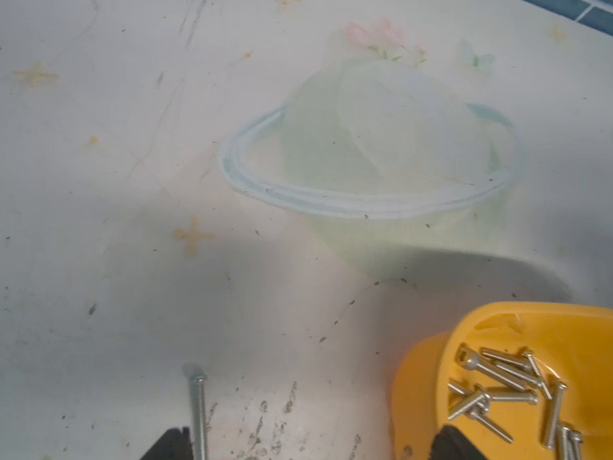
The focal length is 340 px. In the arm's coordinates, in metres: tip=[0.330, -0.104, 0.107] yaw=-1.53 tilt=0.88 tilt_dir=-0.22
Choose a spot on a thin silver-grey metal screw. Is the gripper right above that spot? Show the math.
Thin silver-grey metal screw: pixel (197, 398)
Going straight down, the gripper lands at: (255, 406)
Gap right in the image ≈ -0.031 m
Gap up in the image ≈ 0.004 m
Image right, in the arm's axes = (cos(yaw), sin(yaw)) = (cos(-1.53), sin(-1.53)) = (0.041, -0.999)
Image up, in the arm's axes = (-sin(yaw), cos(yaw)) = (0.999, 0.041)
Move = gap right × image right + gap up × image up = -0.031 × (0.041, -0.999) + 0.004 × (0.999, 0.041) = (0.003, 0.031) m
New position = tip + move = (0.330, -0.104) + (0.003, 0.031) = (0.333, -0.073) m
Length of the move = √(0.003² + 0.031²) = 0.031 m
Lined up (within 0.02 m)? 0.031 ≥ 0.02, so no
